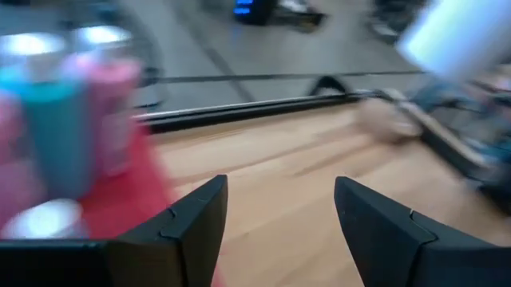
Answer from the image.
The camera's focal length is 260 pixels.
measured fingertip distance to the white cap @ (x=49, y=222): 149 millimeters
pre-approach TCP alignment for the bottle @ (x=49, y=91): 158 millimeters to the left, 30 millimeters up
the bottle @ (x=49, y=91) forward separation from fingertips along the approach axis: 87 millimeters
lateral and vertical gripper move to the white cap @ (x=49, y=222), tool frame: 139 millimeters to the left, 43 millimeters down
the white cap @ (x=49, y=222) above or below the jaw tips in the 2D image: below
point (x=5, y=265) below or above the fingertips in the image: below
